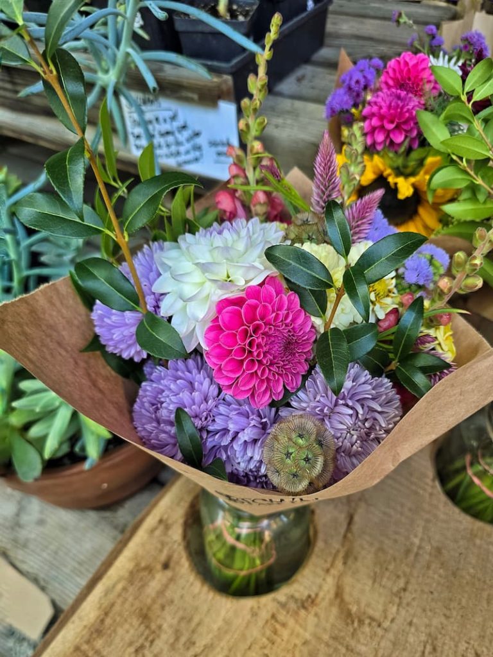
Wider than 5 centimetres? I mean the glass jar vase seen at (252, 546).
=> Yes.
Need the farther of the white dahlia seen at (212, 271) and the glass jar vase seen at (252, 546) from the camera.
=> glass jar vase
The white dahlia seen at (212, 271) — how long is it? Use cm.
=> 8.9
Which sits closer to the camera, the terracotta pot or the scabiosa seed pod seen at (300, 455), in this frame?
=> scabiosa seed pod
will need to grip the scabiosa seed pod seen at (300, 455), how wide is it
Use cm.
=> 4.7
